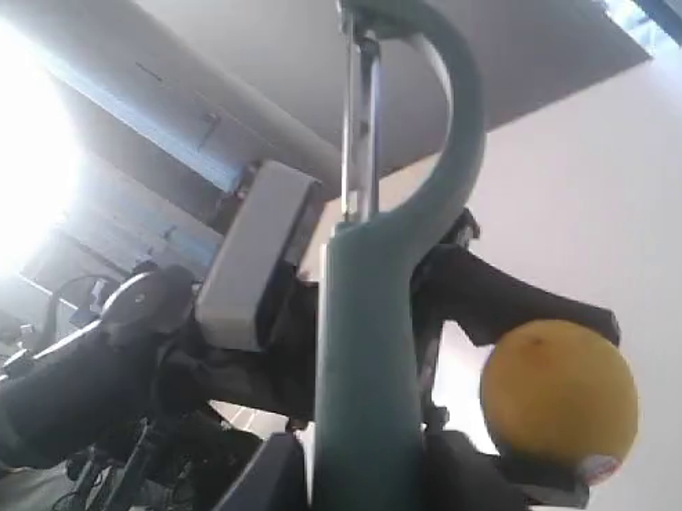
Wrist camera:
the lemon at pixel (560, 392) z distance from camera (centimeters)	23.5
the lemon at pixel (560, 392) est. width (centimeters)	5.5
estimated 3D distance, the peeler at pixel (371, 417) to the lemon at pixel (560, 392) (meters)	0.147
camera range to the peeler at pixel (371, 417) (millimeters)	105
